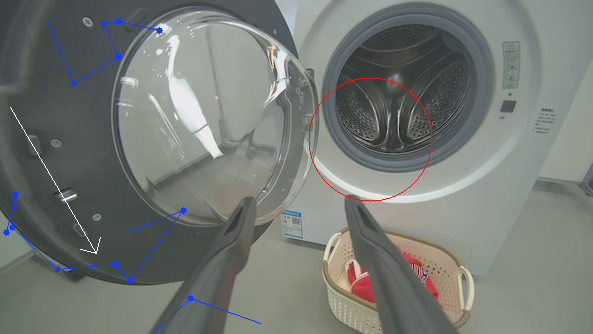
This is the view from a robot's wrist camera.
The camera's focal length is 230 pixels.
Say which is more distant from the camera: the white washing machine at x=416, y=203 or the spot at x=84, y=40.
The white washing machine at x=416, y=203
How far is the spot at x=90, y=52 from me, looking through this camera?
Approx. 17.7 cm
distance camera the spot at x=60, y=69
Approx. 16.3 cm
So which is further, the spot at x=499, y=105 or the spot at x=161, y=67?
The spot at x=499, y=105
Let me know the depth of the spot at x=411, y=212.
Approx. 57.6 cm
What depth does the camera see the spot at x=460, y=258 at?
Approx. 60.9 cm
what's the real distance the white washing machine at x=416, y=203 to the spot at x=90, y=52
Approx. 62.6 cm
